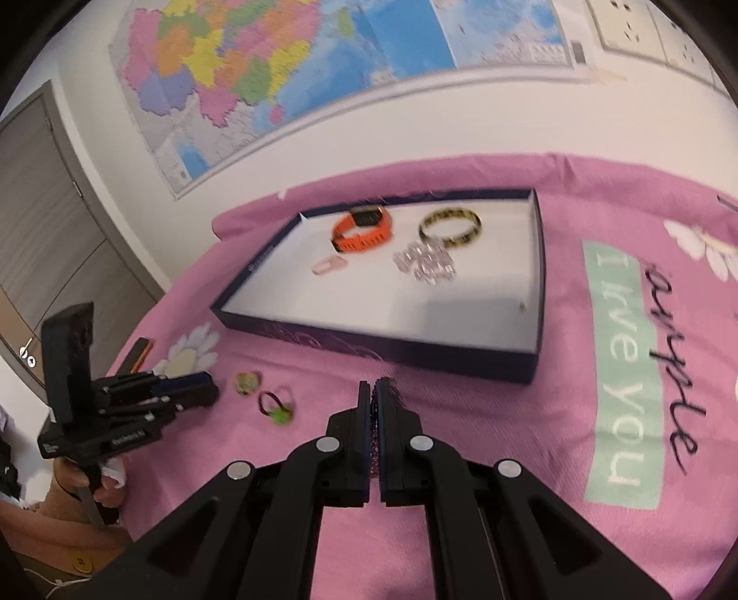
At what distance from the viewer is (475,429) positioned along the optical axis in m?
0.132

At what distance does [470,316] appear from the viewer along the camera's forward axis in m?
0.183

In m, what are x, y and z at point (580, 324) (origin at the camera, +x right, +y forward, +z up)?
(0.135, 0.145, -0.003)

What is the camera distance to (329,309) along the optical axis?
0.240 meters

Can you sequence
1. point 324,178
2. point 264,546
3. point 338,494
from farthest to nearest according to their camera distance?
point 324,178 > point 338,494 > point 264,546

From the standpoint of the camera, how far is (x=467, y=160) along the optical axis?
284 millimetres

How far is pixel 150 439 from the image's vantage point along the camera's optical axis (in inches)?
5.39

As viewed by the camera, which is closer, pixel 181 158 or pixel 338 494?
pixel 338 494

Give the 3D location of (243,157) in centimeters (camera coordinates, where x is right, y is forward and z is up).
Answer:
(-23.9, 43.0, 30.5)

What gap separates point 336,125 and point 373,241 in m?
0.207

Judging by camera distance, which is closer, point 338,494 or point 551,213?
point 338,494

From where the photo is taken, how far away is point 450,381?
157 mm

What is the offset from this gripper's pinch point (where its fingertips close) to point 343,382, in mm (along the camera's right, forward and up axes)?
(-19, 55, -5)

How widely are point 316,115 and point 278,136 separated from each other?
0.289 ft

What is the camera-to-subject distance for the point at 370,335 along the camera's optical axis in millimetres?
162

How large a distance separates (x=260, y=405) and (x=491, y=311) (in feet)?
0.563

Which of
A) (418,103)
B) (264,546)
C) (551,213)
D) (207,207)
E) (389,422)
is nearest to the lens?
(264,546)

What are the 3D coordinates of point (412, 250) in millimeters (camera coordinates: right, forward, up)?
(35, 228, 57)

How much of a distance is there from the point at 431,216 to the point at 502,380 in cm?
19.0

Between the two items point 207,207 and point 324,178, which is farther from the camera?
point 207,207

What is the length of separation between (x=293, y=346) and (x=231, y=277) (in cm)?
21.7

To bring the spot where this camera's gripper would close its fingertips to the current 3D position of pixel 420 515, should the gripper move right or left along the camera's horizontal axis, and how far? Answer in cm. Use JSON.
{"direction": "right", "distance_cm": 2.3}

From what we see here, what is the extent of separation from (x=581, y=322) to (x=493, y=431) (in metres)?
0.094

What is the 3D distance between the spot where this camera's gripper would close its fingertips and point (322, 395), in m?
0.065

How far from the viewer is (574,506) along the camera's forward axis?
83mm

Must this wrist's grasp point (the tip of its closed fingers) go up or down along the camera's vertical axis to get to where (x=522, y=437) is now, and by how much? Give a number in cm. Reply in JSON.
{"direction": "down", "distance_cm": 2.3}

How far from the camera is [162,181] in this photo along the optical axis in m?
0.588
